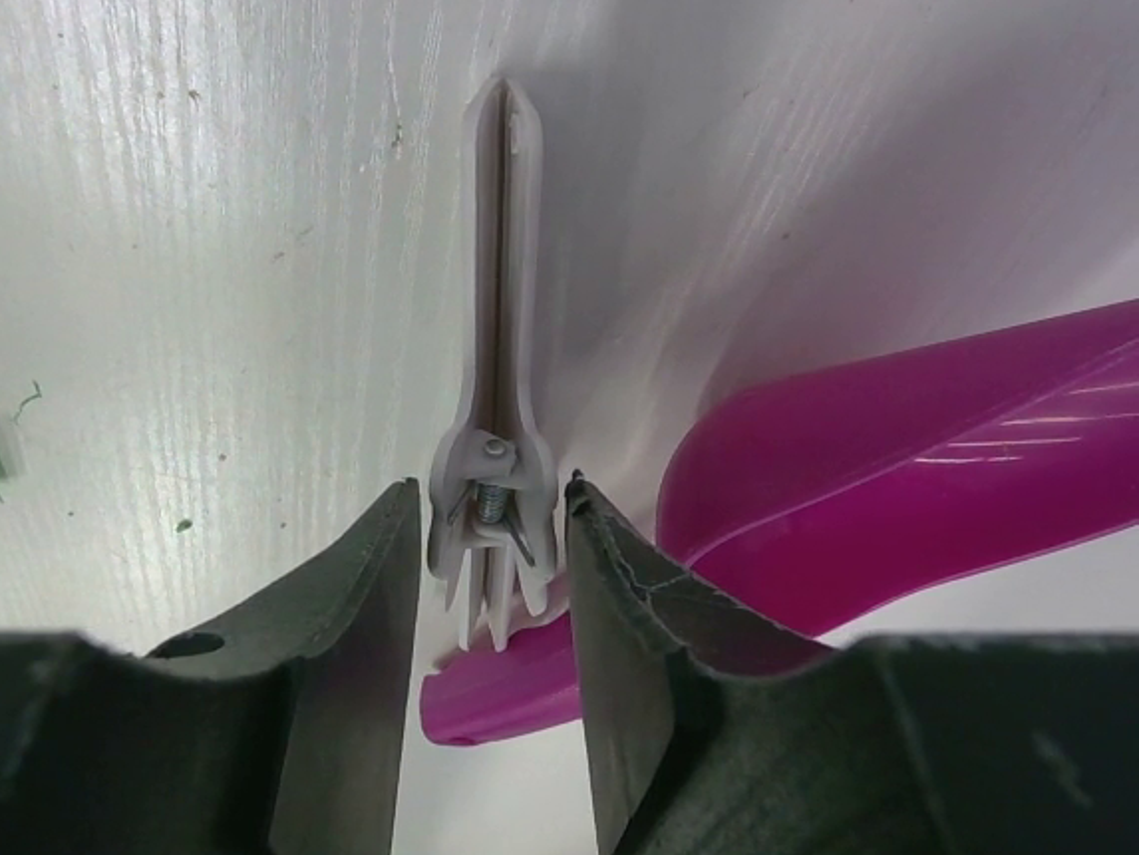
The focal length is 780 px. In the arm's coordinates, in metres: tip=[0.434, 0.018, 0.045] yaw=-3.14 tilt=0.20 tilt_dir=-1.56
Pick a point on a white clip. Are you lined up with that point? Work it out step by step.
White clip: pixel (491, 539)
Going straight down, the gripper lands at: (493, 440)
Error right in the image: about 0.000 m
Error up in the image: about -0.027 m
Image right, in the arm's axes = (cos(yaw), sin(yaw)) = (cos(-3.14), sin(-3.14)) = (-1.000, -0.002)
Image up, in the arm's axes = (-sin(yaw), cos(yaw)) = (0.002, -1.000)
Move = error right * image right + error up * image up = 0.000 * (-1.000, -0.002) + (-0.027) * (0.002, -1.000) = (0.000, 0.027) m
New position = tip + move = (0.434, 0.018) + (0.000, 0.027) = (0.434, 0.045) m
Length of the move = sqrt(0.000^2 + 0.027^2) = 0.027 m
Lined up (within 0.02 m)? 0.027 >= 0.02, so no
